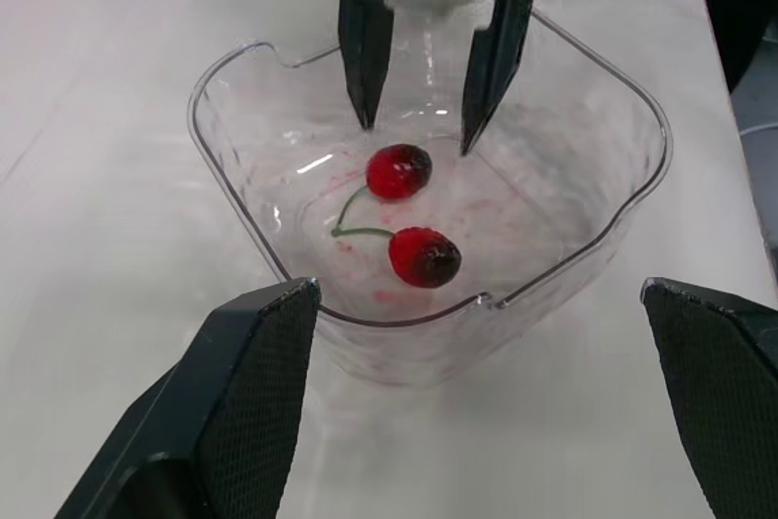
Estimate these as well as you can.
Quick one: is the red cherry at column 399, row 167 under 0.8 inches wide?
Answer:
nope
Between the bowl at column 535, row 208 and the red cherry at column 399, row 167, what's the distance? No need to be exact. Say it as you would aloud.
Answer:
three inches
